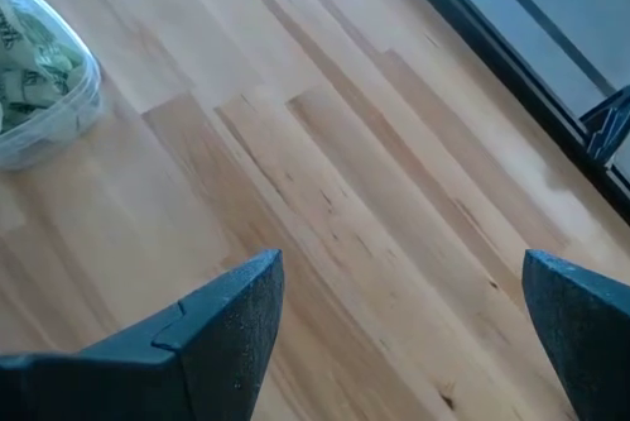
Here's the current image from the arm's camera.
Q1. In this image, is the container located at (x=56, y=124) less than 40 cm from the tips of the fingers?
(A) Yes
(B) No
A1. A

